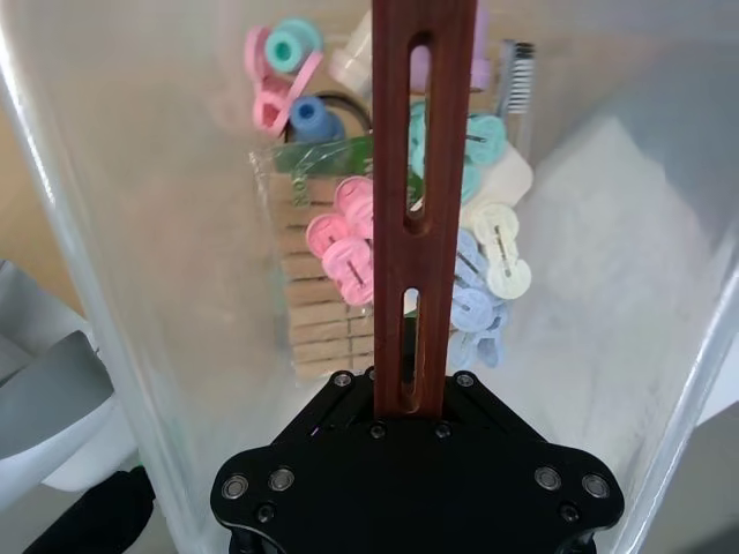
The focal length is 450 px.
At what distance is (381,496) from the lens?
106 millimetres

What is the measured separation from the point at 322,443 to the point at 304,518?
22 mm

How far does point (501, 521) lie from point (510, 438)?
0.025 metres

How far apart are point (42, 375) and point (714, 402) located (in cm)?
66.3

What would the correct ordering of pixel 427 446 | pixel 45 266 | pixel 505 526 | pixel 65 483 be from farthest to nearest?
pixel 65 483 → pixel 45 266 → pixel 427 446 → pixel 505 526

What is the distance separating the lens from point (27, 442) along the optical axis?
0.428 meters

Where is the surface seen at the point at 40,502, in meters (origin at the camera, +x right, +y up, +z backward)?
(-0.769, -0.530, -1.058)

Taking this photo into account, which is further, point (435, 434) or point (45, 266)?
point (45, 266)

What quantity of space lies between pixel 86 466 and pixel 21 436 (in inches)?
19.61

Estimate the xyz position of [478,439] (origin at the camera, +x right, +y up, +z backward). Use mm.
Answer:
(30, -43, -121)

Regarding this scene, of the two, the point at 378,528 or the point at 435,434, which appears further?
the point at 435,434

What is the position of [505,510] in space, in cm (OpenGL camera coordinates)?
(3.1, -5.3, -10.2)

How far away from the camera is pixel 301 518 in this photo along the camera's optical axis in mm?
101

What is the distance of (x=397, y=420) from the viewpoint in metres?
0.129

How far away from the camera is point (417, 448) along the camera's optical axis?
4.66 inches

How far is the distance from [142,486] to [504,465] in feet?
3.496

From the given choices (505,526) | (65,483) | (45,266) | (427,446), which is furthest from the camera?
(65,483)

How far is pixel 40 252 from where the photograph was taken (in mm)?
436

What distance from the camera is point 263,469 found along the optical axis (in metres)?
0.114

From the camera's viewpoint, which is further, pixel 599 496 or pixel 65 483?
pixel 65 483

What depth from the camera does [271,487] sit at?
0.357 feet

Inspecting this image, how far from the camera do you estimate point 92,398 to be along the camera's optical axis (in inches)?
18.88

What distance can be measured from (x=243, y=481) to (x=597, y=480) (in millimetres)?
86
